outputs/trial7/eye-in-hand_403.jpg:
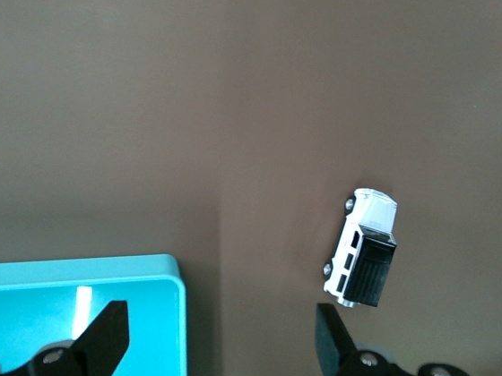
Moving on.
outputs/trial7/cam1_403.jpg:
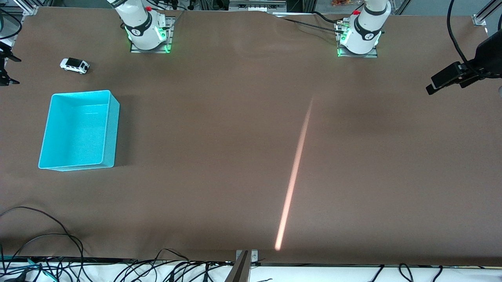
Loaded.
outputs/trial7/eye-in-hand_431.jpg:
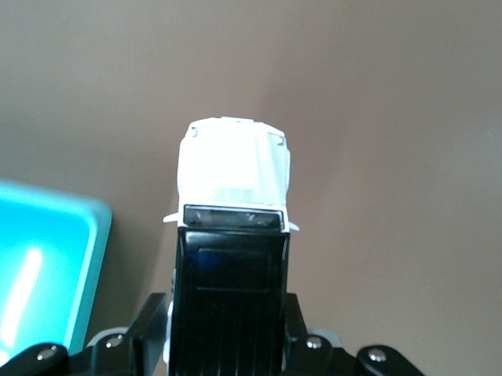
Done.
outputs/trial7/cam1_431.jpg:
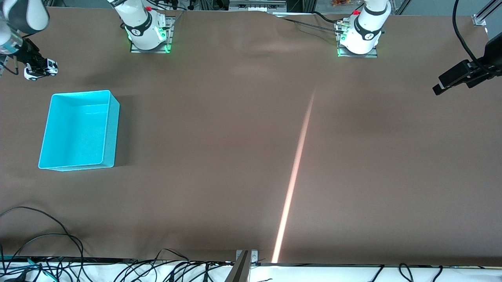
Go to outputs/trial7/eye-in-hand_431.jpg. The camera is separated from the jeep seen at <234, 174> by 0.139 m.
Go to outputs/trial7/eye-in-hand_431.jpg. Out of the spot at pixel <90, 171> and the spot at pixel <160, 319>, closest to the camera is the spot at pixel <160, 319>.
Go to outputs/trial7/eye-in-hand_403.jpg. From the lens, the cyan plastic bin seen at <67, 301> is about 0.360 m away.
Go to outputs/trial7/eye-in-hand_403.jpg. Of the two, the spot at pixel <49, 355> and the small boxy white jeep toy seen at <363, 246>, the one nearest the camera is the spot at pixel <49, 355>.
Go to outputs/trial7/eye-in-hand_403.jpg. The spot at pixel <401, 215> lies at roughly 0.423 m from the camera.
